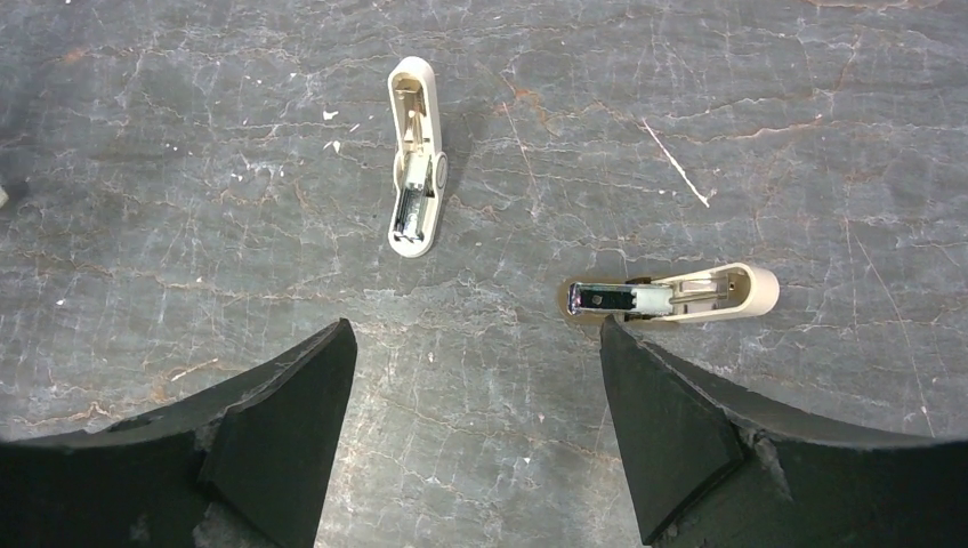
How far does the TCP still need to travel forward to reach the level of the stapler located at 416,160? Use cm. Number only.
=> 16.3
Does reaching the stapler located at 416,160 mean moving the hand left or right?
=> left
